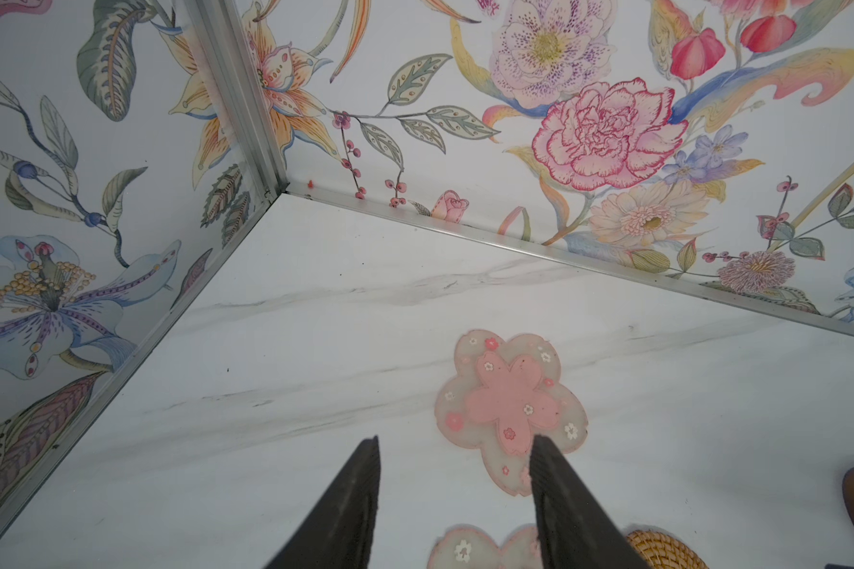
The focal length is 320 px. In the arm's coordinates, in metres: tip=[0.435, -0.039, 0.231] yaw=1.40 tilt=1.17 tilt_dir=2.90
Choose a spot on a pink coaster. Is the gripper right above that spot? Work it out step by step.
Pink coaster: at (507, 399)
Spot straight below the gripper: (416, 525)
Offset right in the picture ~ 0.086 m
Offset up in the picture ~ 0.098 m
Picture right, in the arm's axes = (cos(yaw), sin(yaw)) = (cos(1.40), sin(1.40)) = (0.170, 0.985)
Picture up, in the arm's axes = (-sin(yaw), cos(yaw)) = (-0.985, 0.170)
Move = offset right * picture right + offset up * picture up = 0.086 * (0.170, 0.985) + 0.098 * (-0.985, 0.170) = (-0.082, 0.101) m
Goal = tip + move = (0.435, -0.039) + (-0.082, 0.101) = (0.353, 0.062) m
Distance to move = sqrt((-0.082)**2 + 0.101**2) = 0.130 m
Lined up (within 0.02 m)? 0.130 >= 0.02, so no
